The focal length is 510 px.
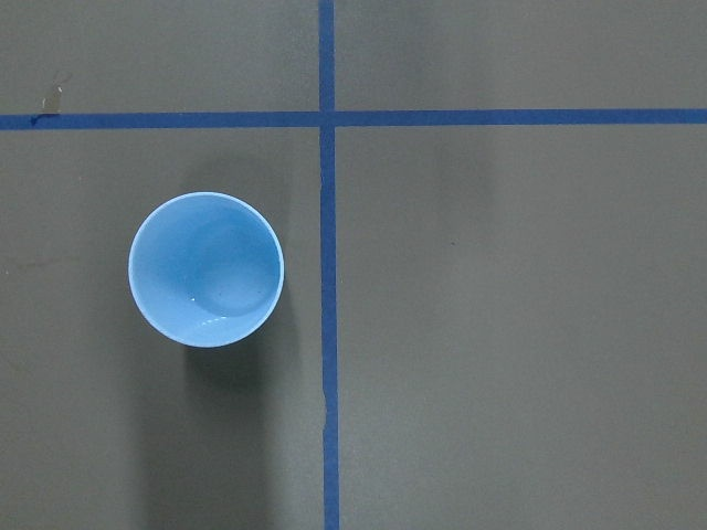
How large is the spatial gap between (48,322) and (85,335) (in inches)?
1.01

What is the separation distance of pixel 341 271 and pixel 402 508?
0.540ft

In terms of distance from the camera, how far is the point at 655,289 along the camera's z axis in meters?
0.347

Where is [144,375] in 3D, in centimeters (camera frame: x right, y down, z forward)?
(-13.9, 7.5, 33.7)

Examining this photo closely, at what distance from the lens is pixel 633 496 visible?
34.6 cm

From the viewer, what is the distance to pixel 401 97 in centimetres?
34.0

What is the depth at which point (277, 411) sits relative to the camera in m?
0.340

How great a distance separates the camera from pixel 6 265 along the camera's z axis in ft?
1.094

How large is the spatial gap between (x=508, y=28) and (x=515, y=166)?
0.305 ft

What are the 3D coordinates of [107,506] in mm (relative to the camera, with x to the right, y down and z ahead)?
(-163, 161, 336)

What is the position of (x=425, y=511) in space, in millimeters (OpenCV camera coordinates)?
(48, 167, 342)

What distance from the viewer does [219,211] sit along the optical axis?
0.289m

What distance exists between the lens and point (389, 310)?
34.1 cm

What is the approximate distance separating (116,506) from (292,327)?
16.6 cm

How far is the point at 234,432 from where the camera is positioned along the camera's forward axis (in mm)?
339

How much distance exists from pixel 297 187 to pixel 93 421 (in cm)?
20.5

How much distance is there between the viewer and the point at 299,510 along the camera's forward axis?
340 millimetres

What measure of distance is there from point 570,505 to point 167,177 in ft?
1.147
